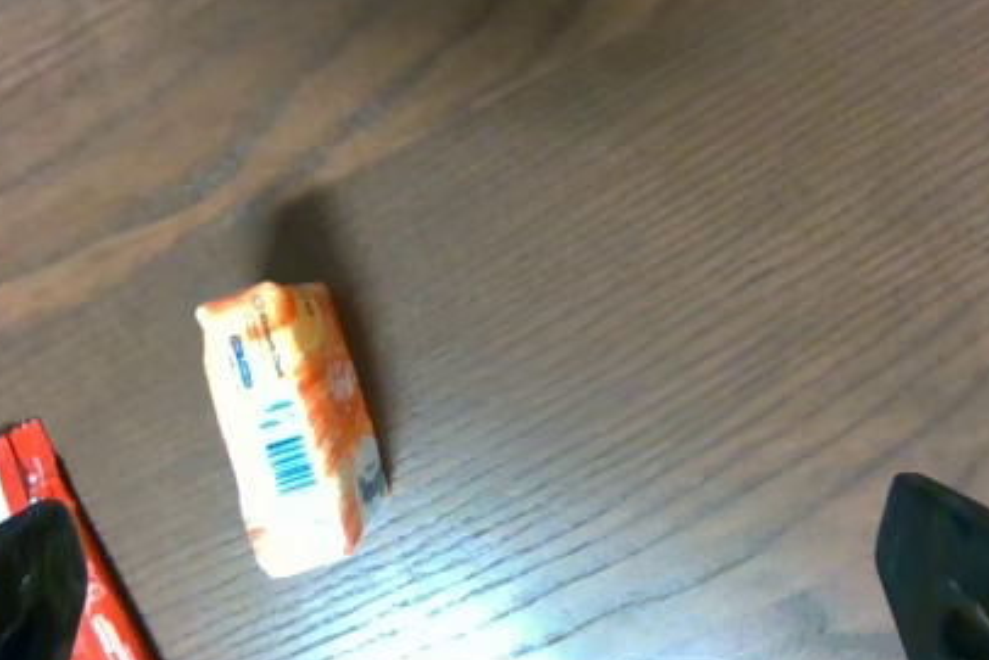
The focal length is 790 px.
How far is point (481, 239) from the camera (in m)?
0.253
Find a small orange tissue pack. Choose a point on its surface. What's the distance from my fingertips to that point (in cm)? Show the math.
Where the fingertips would meet: at (461, 559), depth ≈ 9.5 cm
Small orange tissue pack: at (293, 420), depth ≈ 20.4 cm
Forward = object depth - fingertip depth = 20.4 - 9.5 = 10.9 cm
Right of the fingertips ≈ -4.3 cm
Down from the fingertips ≈ 0.4 cm
Straight-line distance = √(forward² + right² + down²) = √(10.9² + (-4.3)² + 0.4²) = 11.7 cm
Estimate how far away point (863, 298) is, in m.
0.243
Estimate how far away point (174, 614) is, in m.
0.259
